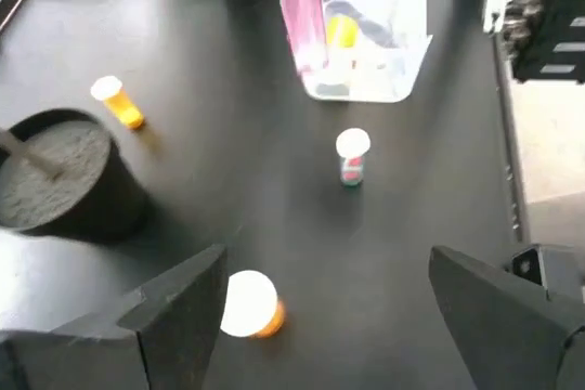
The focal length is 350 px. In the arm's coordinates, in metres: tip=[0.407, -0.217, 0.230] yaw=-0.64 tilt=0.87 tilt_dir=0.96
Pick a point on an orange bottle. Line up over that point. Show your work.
Orange bottle: at (342, 30)
Spot straight below the gripper: (324, 347)
Error right in the picture ≈ 0.033 m
Error up in the picture ≈ 0.326 m
Picture right, in the arm's axes = (cos(yaw), sin(yaw)) = (cos(-0.64), sin(-0.64)) = (0.802, -0.597)
Picture up, in the arm's axes = (-sin(yaw), cos(yaw)) = (0.597, 0.802)
Move = error right · picture right + error up · picture up = 0.033 · (0.802, -0.597) + 0.326 · (0.597, 0.802) = (0.221, 0.242) m
New position = tip + move = (0.407, -0.217) + (0.221, 0.242) = (0.628, 0.025) m
Distance to move = √(0.221² + 0.242²) = 0.328 m
Lined up already (within 0.02 m)? 0.328 ≥ 0.02, so no
